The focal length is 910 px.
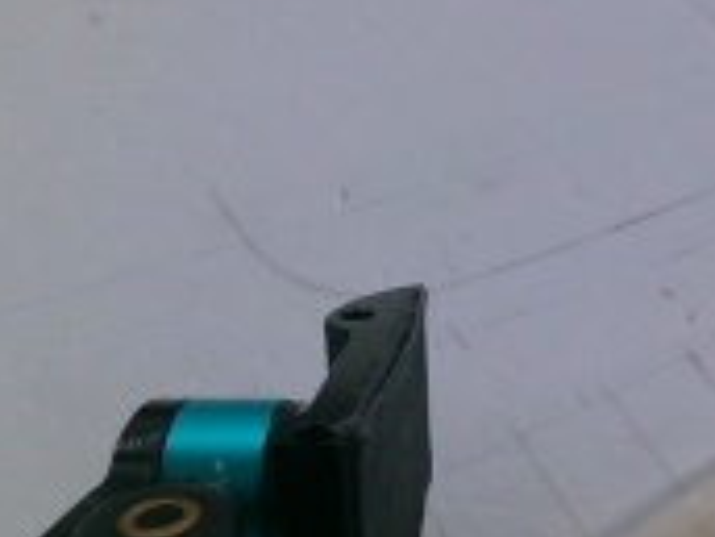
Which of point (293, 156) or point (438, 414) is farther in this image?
point (293, 156)

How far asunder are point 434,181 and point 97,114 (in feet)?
0.219

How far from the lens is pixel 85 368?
15.1 centimetres

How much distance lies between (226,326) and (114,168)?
1.68 inches

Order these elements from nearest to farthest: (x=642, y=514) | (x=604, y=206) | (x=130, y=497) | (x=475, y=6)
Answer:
(x=130, y=497), (x=642, y=514), (x=604, y=206), (x=475, y=6)

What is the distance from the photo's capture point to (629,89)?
213 mm

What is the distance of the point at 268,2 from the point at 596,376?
0.397 feet

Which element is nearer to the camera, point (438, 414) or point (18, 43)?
point (438, 414)

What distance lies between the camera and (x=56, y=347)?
154 mm

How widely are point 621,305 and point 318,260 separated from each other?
0.058m

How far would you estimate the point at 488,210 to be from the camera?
0.182 m

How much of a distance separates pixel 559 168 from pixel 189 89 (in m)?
0.078

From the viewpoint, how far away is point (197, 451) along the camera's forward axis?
8.0 centimetres

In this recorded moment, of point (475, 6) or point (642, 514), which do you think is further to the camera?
point (475, 6)

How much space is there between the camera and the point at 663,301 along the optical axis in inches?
6.65

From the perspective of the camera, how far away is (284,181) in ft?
0.598

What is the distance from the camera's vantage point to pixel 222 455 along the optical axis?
8.0 cm

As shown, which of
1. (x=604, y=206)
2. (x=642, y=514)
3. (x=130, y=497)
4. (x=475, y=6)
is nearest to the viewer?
(x=130, y=497)

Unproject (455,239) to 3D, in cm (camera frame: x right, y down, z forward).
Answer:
(1.9, -0.6, 17.6)

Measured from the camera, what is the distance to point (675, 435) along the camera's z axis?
0.149m

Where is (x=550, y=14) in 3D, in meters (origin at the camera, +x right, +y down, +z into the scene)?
(0.050, -0.065, 0.231)

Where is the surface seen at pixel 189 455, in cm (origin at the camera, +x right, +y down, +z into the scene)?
(-1.4, 1.6, 8.0)

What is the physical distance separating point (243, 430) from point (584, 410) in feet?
0.283
